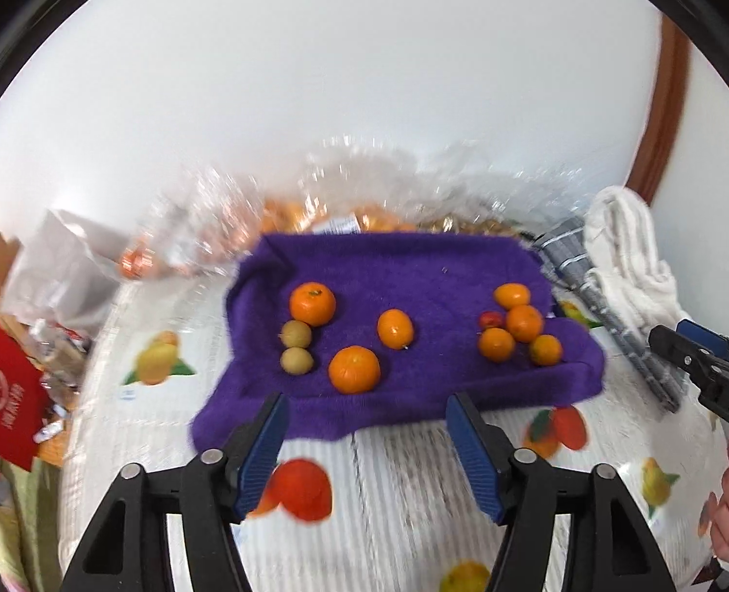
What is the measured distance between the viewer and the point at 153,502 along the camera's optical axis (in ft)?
0.170

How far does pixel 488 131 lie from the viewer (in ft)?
1.252

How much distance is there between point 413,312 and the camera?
0.303 m

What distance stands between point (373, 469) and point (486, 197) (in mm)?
338

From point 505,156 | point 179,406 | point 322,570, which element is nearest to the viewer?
point 322,570

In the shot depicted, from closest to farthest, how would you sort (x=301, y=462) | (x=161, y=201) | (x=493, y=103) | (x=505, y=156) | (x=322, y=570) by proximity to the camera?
(x=322, y=570)
(x=301, y=462)
(x=161, y=201)
(x=493, y=103)
(x=505, y=156)

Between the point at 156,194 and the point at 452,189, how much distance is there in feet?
1.480

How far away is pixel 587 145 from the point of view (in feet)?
1.273

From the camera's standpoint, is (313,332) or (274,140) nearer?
(313,332)

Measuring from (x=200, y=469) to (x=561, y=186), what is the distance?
456mm

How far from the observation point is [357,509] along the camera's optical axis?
6.76 inches

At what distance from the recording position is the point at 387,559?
0.144 m

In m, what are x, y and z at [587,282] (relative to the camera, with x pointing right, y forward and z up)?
(0.299, 0.321, 0.025)

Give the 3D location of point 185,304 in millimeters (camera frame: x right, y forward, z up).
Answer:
(-204, 298, -6)

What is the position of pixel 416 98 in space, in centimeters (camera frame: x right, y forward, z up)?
(6.9, 34.3, 27.5)

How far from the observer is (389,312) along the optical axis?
26.5 centimetres

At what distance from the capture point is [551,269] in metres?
0.379

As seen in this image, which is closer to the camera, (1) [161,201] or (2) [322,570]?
(2) [322,570]

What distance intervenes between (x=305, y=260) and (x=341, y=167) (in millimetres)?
130

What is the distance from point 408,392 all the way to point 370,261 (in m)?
0.186

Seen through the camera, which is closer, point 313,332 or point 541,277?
point 313,332

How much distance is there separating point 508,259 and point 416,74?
0.281m

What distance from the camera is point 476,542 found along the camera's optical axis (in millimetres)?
150
